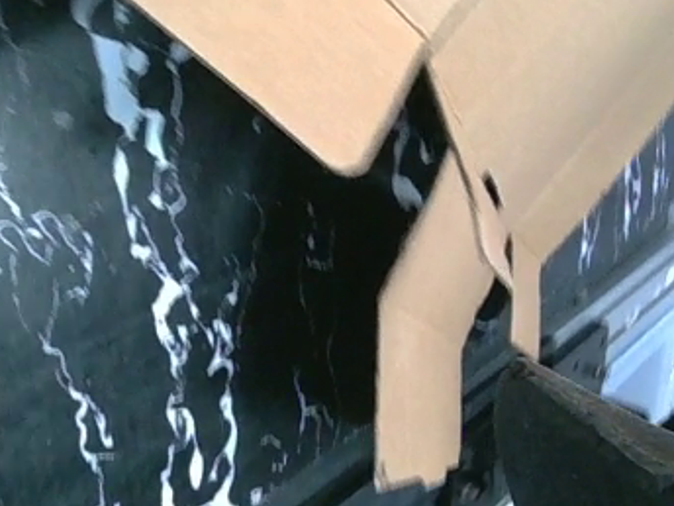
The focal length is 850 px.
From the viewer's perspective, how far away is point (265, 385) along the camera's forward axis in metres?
0.33

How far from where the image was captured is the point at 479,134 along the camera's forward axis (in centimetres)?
32.6

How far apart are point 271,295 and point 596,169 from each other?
24.0 cm

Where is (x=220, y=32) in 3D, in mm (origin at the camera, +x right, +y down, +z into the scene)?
(-24, -46, 175)

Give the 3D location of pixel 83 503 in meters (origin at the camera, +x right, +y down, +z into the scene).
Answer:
(-0.083, 0.082, 0.269)

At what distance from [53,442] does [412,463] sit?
0.422 feet

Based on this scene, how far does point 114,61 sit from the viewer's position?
24.1cm

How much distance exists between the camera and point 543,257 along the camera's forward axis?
49.2 centimetres

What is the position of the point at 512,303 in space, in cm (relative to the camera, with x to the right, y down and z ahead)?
(9.1, 2.6, 45.4)

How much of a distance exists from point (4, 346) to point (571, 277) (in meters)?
0.40

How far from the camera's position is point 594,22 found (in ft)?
1.17

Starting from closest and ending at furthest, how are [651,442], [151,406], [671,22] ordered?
[651,442] < [151,406] < [671,22]

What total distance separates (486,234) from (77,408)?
17.5 centimetres

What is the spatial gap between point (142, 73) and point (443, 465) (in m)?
0.19

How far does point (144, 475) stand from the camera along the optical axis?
0.29 metres

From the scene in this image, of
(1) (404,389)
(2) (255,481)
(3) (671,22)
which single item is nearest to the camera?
(1) (404,389)

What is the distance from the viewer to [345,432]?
1.262ft

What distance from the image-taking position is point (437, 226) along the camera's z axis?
307 mm

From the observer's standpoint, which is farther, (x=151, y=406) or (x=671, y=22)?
(x=671, y=22)

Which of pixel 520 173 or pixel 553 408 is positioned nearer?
pixel 553 408

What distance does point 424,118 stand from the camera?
1.219 ft

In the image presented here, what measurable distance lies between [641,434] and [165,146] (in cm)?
18.8

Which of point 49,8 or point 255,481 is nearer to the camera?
point 49,8
